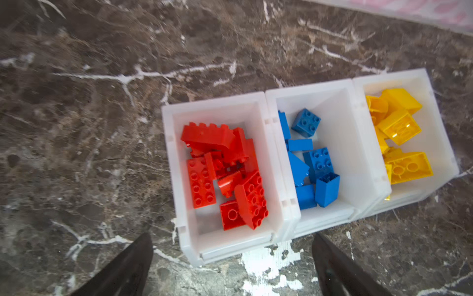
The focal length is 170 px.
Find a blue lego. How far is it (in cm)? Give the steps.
Position in the image: (304, 125)
Opposite edges: (296, 117), (316, 129)
Apparent size = sqrt((316 - 296)^2 + (129 - 117)^2) = 23 px
Real size: about 3.6 cm
Depth = focal length * real size / apparent size = 170 * 3.6 / 23 = 26.6 cm
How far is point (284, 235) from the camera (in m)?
0.198
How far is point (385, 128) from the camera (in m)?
0.222
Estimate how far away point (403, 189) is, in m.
0.251
